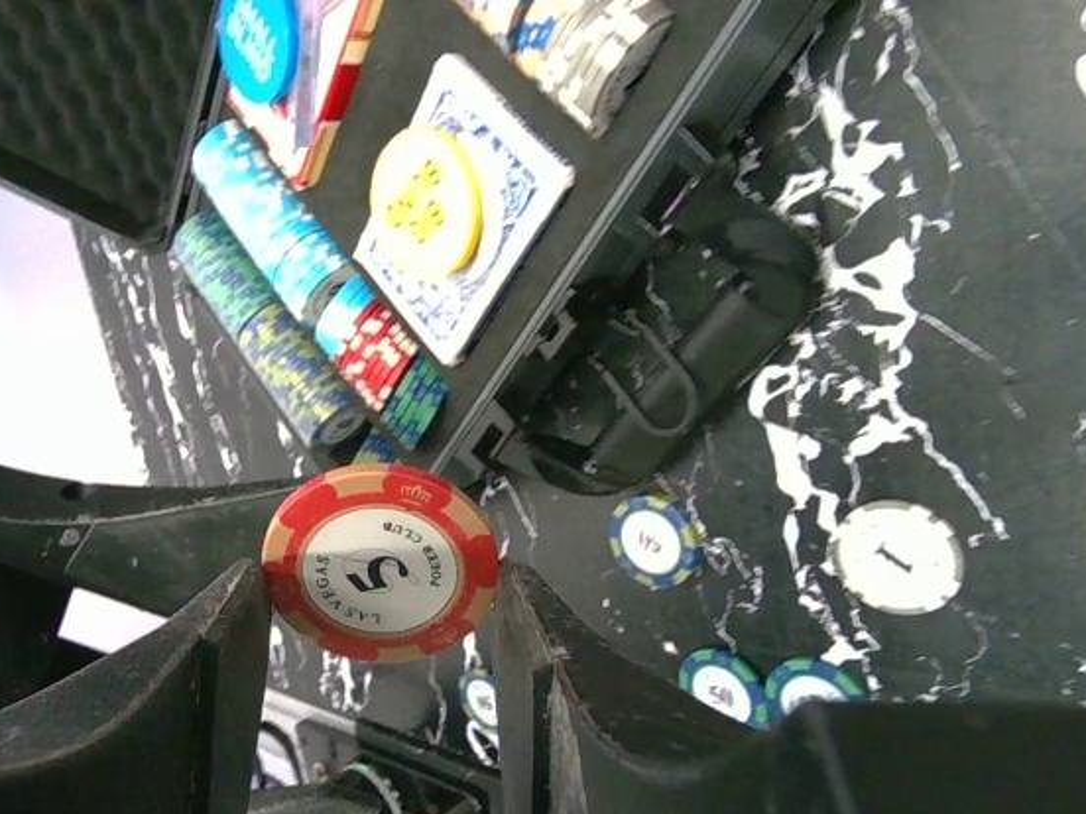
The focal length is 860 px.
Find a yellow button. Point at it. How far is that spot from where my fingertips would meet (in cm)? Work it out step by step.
Where the fingertips would meet: at (381, 581), depth ≈ 14.9 cm
Yellow button: at (427, 195), depth ≈ 28.9 cm
Forward = object depth − fingertip depth = 28.9 − 14.9 = 14.0 cm
Right of the fingertips ≈ 0.8 cm
Down from the fingertips ≈ -11.4 cm
Distance = √(forward² + right² + down²) = √(14.0² + 0.8² + (-11.4)²) = 18.1 cm
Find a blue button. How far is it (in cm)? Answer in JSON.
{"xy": [254, 59], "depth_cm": 33.3}
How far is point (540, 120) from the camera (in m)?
0.274
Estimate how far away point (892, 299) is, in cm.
26.2
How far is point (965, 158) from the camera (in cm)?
23.7
